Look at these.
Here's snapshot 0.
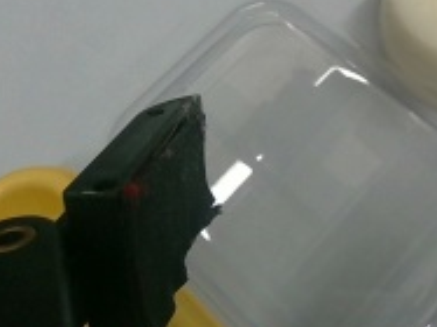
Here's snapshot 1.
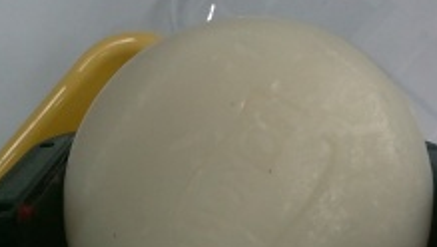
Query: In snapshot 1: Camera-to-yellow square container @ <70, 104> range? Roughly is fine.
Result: About 14 centimeters.
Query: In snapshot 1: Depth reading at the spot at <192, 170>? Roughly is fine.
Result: 7 centimeters or so.
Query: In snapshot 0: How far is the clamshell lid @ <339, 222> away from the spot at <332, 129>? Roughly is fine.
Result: About 4 centimeters, straight-line.
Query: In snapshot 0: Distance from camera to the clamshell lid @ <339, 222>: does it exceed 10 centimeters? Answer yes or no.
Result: yes
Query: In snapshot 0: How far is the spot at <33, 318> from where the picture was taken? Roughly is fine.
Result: That's 6 centimeters.
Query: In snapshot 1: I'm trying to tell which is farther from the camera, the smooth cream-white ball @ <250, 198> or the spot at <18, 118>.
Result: The spot at <18, 118> is further.
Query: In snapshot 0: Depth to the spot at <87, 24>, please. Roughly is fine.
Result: 23 centimeters.
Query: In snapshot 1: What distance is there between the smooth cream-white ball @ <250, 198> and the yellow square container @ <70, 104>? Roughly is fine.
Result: ~9 centimeters
